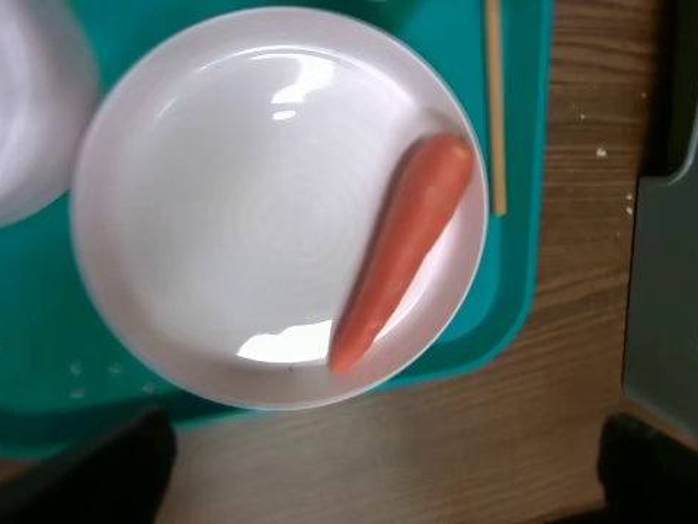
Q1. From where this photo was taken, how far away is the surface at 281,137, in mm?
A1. ~223 mm

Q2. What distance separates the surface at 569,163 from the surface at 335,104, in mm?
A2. ~141 mm

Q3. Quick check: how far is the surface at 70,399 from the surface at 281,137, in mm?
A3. ~164 mm

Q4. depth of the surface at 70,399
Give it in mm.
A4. ~241 mm

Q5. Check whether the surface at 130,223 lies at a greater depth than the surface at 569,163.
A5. no

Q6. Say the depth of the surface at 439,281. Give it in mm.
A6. ~252 mm

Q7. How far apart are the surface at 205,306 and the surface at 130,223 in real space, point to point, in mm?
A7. ~52 mm

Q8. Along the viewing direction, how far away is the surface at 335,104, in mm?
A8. ~223 mm

